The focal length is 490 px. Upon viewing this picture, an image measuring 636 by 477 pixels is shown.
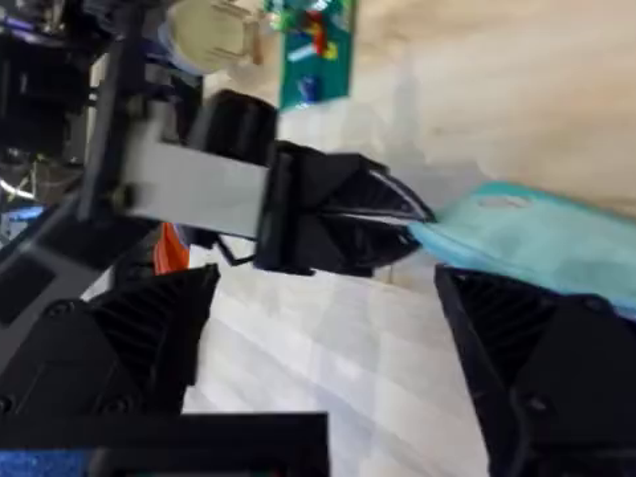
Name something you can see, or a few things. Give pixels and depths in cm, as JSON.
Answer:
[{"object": "bag", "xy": [582, 252], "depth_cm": 24.7}]

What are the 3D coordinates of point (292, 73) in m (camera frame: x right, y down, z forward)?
(-0.035, -0.222, 0.648)

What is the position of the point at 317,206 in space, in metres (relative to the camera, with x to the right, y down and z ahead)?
(-0.001, -0.024, 0.355)

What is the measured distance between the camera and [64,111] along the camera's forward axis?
100.51 inches

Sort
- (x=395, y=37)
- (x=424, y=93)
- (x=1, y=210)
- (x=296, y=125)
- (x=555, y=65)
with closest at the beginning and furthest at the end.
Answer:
(x=555, y=65)
(x=424, y=93)
(x=395, y=37)
(x=296, y=125)
(x=1, y=210)

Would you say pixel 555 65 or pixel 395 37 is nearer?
pixel 555 65

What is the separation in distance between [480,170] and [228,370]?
1.816ft

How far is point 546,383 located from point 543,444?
18 mm

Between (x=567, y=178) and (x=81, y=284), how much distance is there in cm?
36.1

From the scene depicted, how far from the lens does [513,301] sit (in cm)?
15.0

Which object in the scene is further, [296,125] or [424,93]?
[296,125]

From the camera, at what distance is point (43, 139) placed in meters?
2.543

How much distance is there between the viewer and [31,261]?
34.9 cm

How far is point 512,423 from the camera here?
4.25 inches

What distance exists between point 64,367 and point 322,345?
0.459 meters

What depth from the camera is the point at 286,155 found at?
1.198 ft

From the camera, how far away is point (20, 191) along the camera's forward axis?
3.046 metres

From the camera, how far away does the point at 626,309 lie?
212 mm
